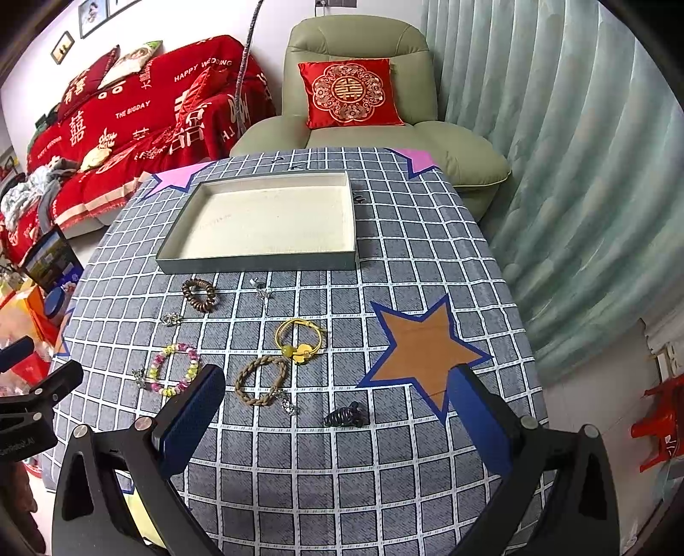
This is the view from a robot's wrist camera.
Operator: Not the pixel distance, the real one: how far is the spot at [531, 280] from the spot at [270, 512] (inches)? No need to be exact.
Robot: approx 36 inches
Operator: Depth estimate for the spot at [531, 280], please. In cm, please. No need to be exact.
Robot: 70 centimetres from the camera.
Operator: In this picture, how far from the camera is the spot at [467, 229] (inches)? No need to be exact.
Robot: 16 inches from the camera.
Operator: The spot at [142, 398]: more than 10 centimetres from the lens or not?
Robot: yes
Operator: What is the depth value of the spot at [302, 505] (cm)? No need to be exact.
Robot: Its depth is about 19 centimetres.
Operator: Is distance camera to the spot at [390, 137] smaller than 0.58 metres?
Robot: no
